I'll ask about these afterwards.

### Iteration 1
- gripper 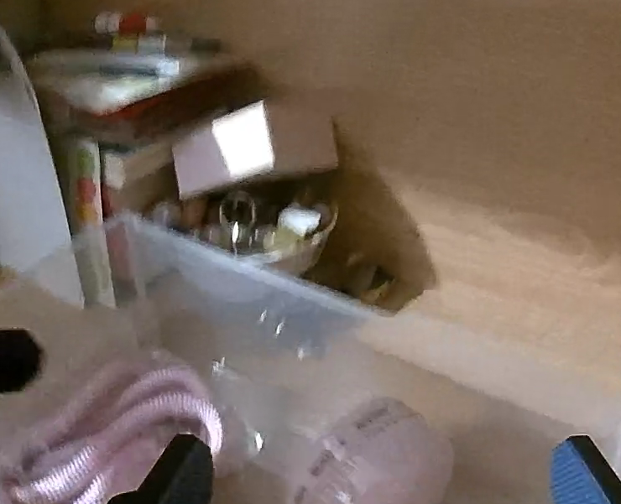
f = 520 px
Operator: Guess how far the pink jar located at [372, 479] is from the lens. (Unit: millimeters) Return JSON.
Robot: {"result_mm": 153}
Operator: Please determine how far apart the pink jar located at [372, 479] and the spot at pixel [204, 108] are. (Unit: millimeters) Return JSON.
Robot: {"result_mm": 243}
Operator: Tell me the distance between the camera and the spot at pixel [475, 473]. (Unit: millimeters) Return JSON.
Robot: {"result_mm": 210}

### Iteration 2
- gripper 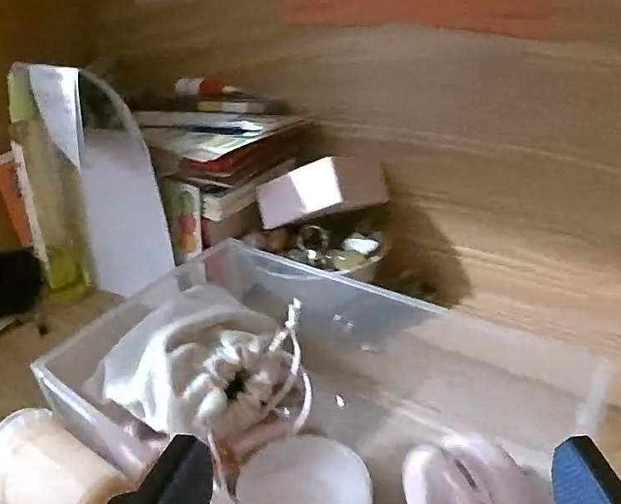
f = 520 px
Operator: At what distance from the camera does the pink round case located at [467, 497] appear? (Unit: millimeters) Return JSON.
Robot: {"result_mm": 176}

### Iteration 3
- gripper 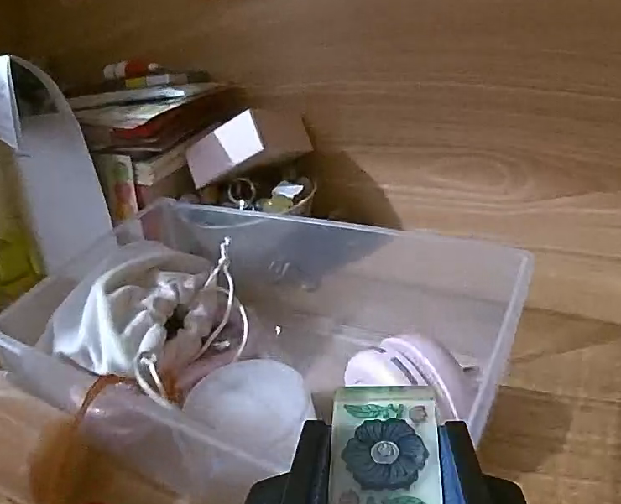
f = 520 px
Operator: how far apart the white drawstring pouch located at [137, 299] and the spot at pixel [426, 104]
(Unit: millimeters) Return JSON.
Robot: {"result_mm": 246}
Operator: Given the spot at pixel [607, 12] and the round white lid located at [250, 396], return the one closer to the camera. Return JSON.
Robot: {"result": "round white lid located at [250, 396]"}
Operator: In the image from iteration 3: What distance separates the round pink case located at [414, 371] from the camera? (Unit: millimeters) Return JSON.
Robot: {"result_mm": 198}

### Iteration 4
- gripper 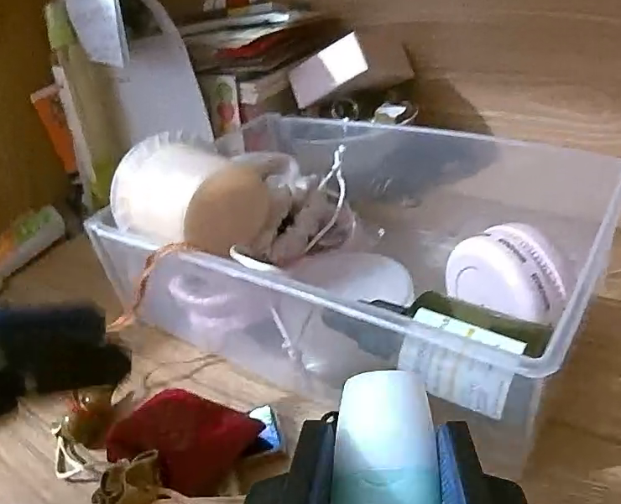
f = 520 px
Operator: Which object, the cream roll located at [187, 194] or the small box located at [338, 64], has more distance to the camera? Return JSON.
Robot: {"result": "small box"}

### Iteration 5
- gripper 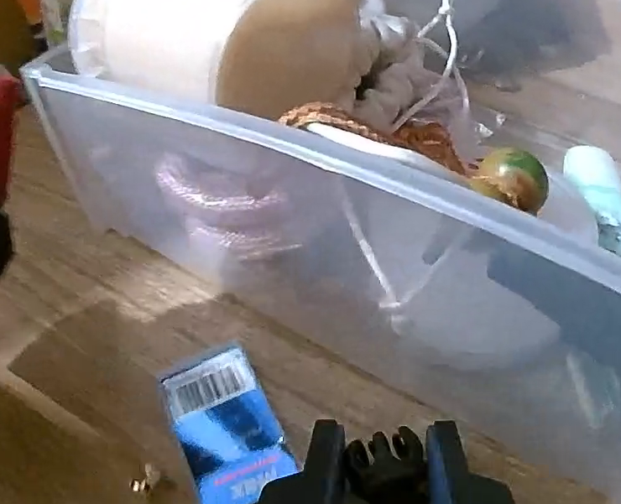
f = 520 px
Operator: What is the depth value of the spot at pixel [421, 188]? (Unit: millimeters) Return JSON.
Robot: {"result_mm": 81}
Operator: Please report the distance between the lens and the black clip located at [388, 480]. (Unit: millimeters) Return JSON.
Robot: {"result_mm": 106}
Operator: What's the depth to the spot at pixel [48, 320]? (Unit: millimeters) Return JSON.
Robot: {"result_mm": 173}
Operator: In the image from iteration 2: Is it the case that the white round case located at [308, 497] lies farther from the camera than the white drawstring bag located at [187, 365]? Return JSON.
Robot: {"result": false}
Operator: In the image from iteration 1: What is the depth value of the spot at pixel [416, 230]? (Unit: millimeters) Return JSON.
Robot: {"result_mm": 323}
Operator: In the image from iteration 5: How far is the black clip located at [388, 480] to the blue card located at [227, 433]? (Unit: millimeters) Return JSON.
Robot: {"result_mm": 46}
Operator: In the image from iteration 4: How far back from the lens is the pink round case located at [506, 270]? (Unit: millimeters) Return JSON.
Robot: {"result_mm": 193}
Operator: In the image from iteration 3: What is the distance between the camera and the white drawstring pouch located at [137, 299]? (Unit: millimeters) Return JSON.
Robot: {"result_mm": 263}
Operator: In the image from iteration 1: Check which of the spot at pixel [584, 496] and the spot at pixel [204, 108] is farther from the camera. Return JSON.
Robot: {"result": "spot at pixel [204, 108]"}
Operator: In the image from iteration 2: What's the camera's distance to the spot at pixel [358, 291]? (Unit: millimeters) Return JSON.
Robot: {"result_mm": 294}
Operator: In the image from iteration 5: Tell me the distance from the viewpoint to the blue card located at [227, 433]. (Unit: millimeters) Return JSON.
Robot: {"result_mm": 129}
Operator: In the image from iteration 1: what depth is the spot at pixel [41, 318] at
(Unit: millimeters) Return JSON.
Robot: {"result_mm": 223}
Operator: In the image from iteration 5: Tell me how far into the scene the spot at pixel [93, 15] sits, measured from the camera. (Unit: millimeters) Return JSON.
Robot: {"result_mm": 128}
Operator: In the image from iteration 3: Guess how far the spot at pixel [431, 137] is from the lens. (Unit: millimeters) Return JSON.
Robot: {"result_mm": 380}
